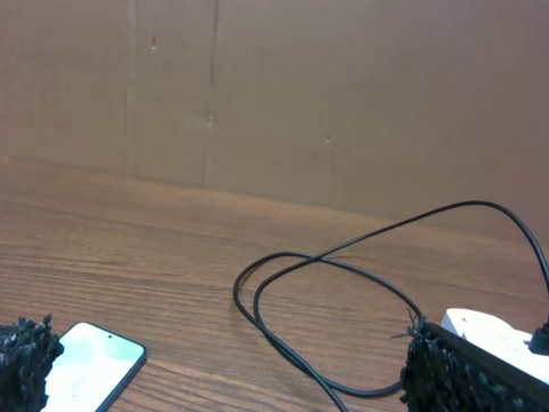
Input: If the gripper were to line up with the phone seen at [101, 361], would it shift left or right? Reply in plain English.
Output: From the hand's current position, the phone seen at [101, 361] is to the left.
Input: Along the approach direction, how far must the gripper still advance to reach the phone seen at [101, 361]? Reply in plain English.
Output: Ignoring sideways offset, the phone seen at [101, 361] is ahead of the fingertips along the gripper's pointing direction by 14.5cm.
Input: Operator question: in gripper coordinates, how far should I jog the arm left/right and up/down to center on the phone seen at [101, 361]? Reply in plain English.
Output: In gripper coordinates, pointing the fingers straight at the phone seen at [101, 361] calls for a shift of 10.7cm to the left and 16.7cm down.
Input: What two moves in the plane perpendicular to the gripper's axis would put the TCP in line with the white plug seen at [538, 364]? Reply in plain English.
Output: To center the white plug seen at [538, 364] on the tool axis, the gripper moves 22.3cm to the right and 14.8cm down.
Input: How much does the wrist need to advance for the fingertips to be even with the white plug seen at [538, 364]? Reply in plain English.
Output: Along the tool axis, the white plug seen at [538, 364] sits beyond the tool tip by 12.7cm.
